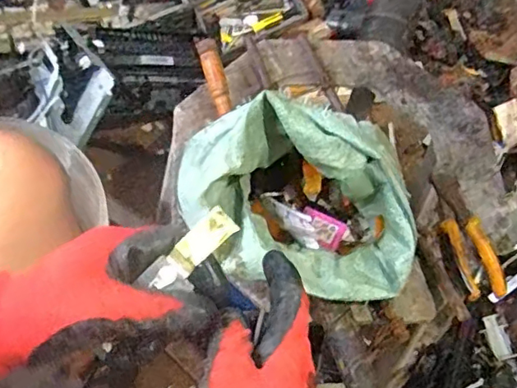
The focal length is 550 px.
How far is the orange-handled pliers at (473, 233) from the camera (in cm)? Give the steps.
Opposite edges: (438, 173), (496, 299)
Real size across the view ≈ 15.7 cm
Size in the image = √((496 - 438)² + (299 - 173)²) = 139 px
Depth = focal length × real size / size in the image = 550 × 15.7 / 139 = 62.1 cm
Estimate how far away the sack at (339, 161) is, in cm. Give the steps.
Opposite edges: (175, 195), (408, 195)
Real size across the view ≈ 22.4 cm
Size in the image = 408 - 175 = 233 px
Depth = focal length × real size / size in the image = 550 × 22.4 / 233 = 52.9 cm
